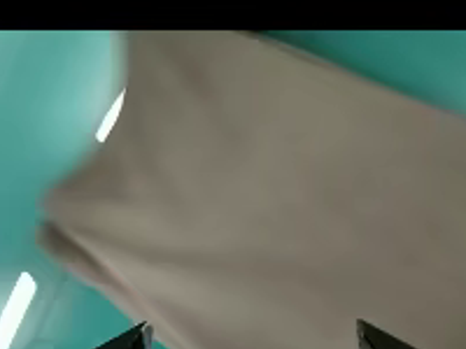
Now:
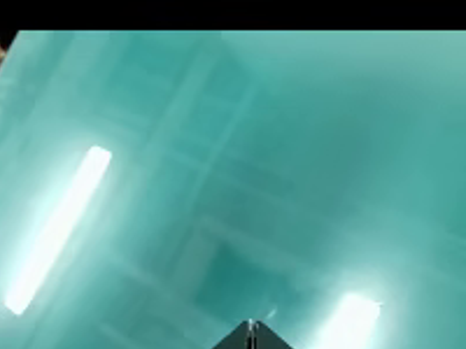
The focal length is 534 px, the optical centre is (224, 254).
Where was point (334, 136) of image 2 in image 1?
out of view
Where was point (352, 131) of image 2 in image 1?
out of view
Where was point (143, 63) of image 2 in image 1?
out of view
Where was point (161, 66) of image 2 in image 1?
out of view
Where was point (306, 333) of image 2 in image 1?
out of view
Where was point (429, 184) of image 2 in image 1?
out of view
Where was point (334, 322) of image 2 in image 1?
out of view
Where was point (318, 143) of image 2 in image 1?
out of view
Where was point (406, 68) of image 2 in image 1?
out of view
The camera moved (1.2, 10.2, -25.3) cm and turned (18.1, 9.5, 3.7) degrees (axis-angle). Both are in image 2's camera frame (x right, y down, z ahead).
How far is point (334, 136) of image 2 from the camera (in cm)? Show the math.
Same point in image 1: out of view, so can't triangulate
Depth by eye ≈ 45.7 cm
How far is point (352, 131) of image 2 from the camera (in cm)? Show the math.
Same point in image 1: out of view, so can't triangulate
Depth by eye ≈ 45.2 cm
